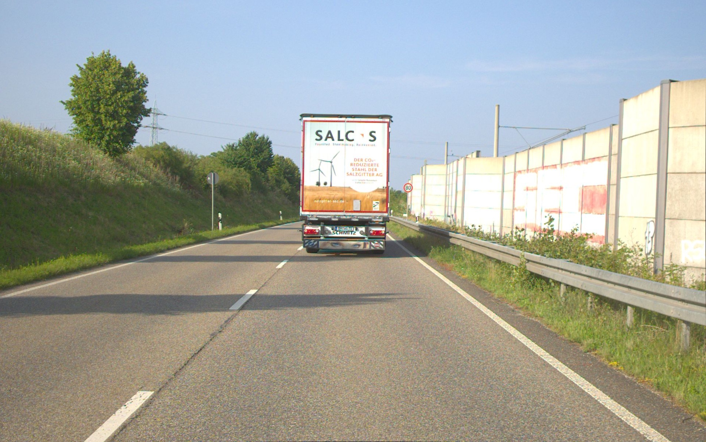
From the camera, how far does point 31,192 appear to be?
41719 millimetres

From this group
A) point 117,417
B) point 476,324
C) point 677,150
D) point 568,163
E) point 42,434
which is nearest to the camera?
point 42,434

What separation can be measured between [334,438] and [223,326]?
24.0ft

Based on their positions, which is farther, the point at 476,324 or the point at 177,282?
the point at 177,282

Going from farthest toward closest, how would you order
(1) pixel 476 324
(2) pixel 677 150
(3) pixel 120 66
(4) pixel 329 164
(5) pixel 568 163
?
(3) pixel 120 66 → (5) pixel 568 163 → (4) pixel 329 164 → (2) pixel 677 150 → (1) pixel 476 324

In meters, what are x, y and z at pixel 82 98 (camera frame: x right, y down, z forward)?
(-15.31, -6.71, 72.06)

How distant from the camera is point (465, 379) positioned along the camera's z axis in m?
11.0

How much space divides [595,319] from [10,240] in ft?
63.7

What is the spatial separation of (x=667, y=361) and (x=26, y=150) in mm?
39532

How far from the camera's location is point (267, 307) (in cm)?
1806

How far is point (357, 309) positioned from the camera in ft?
59.3

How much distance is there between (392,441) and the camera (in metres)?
7.97

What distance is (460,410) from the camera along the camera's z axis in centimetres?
930

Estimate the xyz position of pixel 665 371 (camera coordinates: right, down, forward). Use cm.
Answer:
(274, 134, 1097)

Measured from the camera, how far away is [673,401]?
9964 millimetres

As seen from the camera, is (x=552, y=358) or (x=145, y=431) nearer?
(x=145, y=431)

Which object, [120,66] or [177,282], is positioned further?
[120,66]

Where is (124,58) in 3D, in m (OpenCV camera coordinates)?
(-13.11, -9.10, 72.87)

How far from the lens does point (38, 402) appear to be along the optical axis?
918 centimetres

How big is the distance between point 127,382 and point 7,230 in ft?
76.6

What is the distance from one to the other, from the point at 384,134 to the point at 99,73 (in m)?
40.7

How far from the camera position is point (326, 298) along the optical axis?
2001 centimetres

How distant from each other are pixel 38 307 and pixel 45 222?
21435mm
